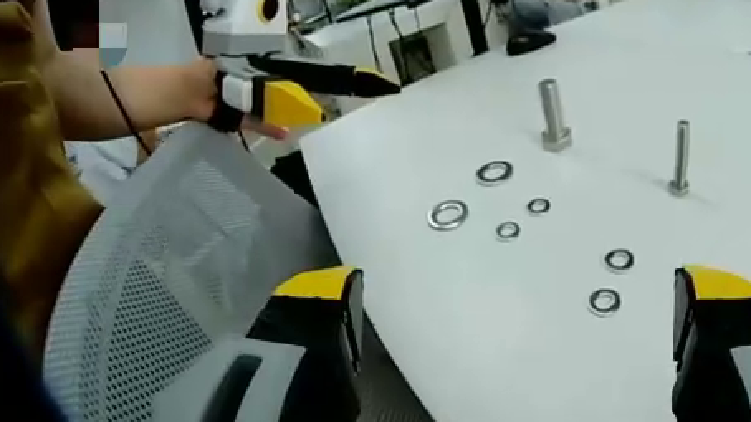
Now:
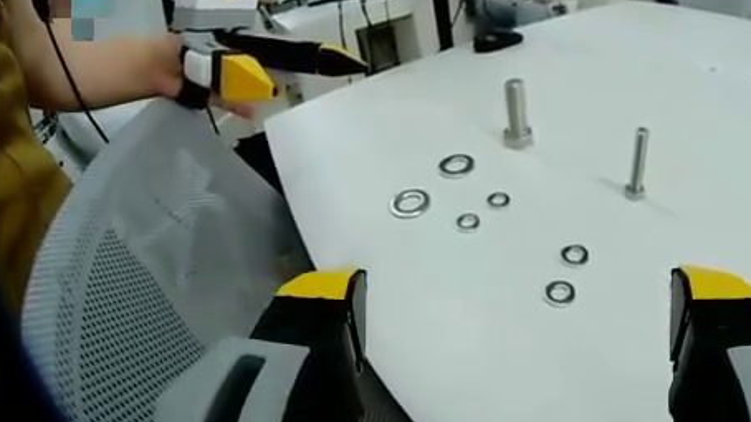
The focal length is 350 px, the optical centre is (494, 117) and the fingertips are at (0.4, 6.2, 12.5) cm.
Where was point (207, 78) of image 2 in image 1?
[248, 103]
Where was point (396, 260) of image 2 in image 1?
[434, 274]
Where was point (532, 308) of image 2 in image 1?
[574, 318]
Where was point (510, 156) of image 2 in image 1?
[549, 159]
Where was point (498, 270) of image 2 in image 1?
[540, 280]
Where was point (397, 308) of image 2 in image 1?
[435, 323]
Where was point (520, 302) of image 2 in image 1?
[561, 312]
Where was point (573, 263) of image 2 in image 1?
[617, 269]
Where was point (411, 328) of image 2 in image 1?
[448, 343]
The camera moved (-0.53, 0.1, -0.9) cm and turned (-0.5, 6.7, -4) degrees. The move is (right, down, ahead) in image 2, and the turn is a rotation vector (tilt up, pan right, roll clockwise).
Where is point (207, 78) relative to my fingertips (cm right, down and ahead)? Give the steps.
Same point in image 1: (248, 103)
Lens distortion: too large to triangulate
Depth ≈ 16.9 cm
Right of the camera ≈ -18.6 cm
Down from the camera ≈ -2.5 cm
From the fingertips = (right, down, depth) − fingertips = (-18.6, -2.5, 16.9) − (0.4, 6.2, 12.5) = (-19.0, -8.7, 4.4) cm
If I closed now, would that point be between the fingertips? no
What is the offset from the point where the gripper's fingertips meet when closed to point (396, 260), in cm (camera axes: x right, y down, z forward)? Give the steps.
Same point in image 1: (434, 274)
Lens distortion: too large to triangulate
Depth ≈ 22.9 cm
Right of the camera ≈ -7.0 cm
Down from the camera ≈ 10.2 cm
From the fingertips = (right, down, depth) − fingertips = (-7.0, 10.2, 22.9) − (0.4, 6.2, 12.5) = (-7.4, 4.0, 10.4) cm
If I closed now, would that point be between the fingertips? no
